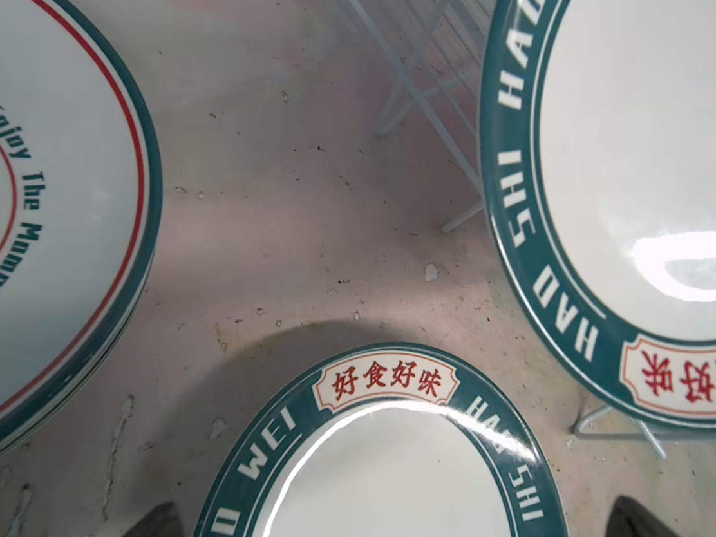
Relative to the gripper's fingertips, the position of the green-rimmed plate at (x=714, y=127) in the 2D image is higher.
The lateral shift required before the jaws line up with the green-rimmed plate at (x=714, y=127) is 10.7 cm right.
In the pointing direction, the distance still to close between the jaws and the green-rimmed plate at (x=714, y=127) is 8.3 cm.
